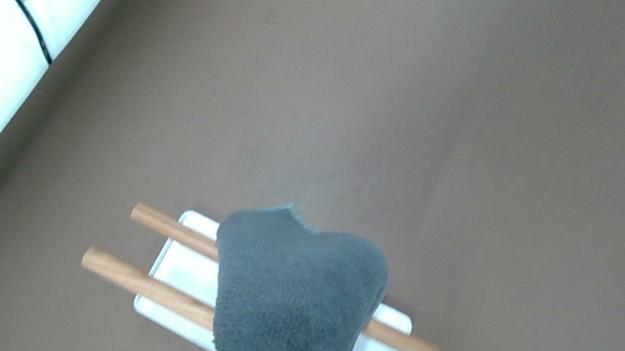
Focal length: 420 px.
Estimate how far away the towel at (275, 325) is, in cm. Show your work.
Actual size ~ 6.0 cm
Endpoints: (213, 323), (361, 329)
Apparent size = sqrt((361 - 213)**2 + (329 - 323)**2) = 148 px
Depth = focal length * actual size / apparent size = 420 * 6.0 / 148 = 17.0 cm
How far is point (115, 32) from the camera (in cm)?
47.3
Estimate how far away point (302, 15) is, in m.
0.47
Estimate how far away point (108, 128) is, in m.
0.44
